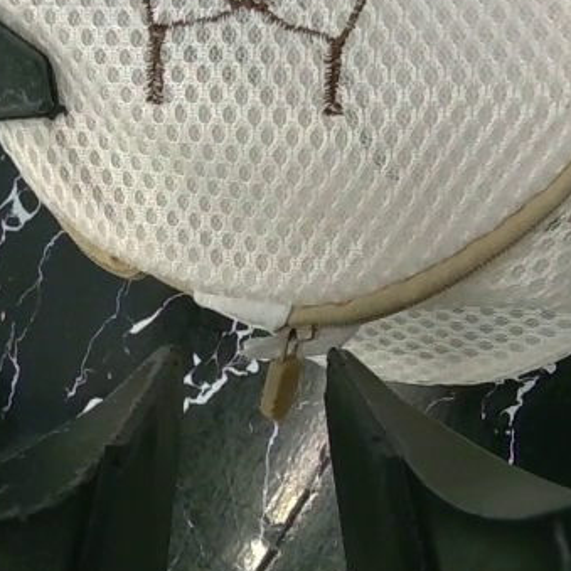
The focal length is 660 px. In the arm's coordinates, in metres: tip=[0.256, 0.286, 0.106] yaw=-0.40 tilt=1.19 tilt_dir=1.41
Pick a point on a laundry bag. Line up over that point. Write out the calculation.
Laundry bag: at (319, 88)
Going straight down, the gripper lands at: (292, 372)
Offset right in the image ≈ 0.026 m
Offset up in the image ≈ 0.053 m
Image right, in the arm's axes = (cos(yaw), sin(yaw)) = (cos(-0.40), sin(-0.40)) = (0.921, -0.389)
Image up, in the arm's axes = (-sin(yaw), cos(yaw)) = (0.389, 0.921)
Move = offset right · image right + offset up · image up = 0.026 · (0.921, -0.389) + 0.053 · (0.389, 0.921) = (0.045, 0.039) m
New position = tip + move = (0.256, 0.286) + (0.045, 0.039) = (0.301, 0.325) m
Length of the move = √(0.045² + 0.039²) = 0.060 m
Lined up to begin with (within 0.02 m)? 0.060 ≥ 0.02, so no
